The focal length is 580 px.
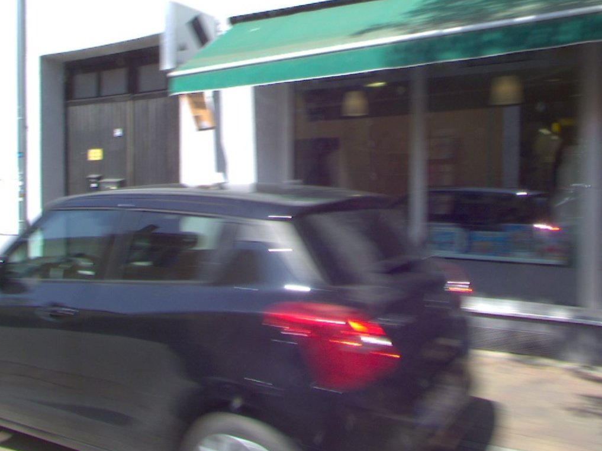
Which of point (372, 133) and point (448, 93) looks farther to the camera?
point (372, 133)

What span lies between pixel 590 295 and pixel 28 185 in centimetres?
773

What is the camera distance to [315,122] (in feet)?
22.7

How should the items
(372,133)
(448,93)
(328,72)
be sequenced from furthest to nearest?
(372,133) > (448,93) > (328,72)

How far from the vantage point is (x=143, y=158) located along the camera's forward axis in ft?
26.7

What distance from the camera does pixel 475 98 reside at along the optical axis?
31.3 feet

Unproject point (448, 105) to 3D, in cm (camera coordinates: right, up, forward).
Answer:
(254, 199, 980)

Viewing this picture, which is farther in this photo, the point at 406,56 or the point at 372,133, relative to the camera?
the point at 372,133

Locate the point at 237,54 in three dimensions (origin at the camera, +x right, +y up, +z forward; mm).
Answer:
(-614, 1585, 5552)

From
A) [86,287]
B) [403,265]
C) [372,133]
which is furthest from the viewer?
[372,133]

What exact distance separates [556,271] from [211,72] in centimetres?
350

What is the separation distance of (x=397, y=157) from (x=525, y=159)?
227 cm

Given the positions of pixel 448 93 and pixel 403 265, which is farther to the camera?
pixel 448 93

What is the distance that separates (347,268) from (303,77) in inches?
95.0

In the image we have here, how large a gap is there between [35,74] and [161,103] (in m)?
2.27

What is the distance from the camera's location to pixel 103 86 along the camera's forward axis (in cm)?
858

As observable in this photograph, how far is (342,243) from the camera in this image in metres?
2.95

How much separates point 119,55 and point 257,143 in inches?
122

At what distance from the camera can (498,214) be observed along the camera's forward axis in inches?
368

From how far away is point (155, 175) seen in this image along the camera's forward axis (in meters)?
7.98

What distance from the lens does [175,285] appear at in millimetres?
3040

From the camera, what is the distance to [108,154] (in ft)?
27.9

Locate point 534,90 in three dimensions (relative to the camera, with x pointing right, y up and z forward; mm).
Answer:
(3701, 2068, 8982)
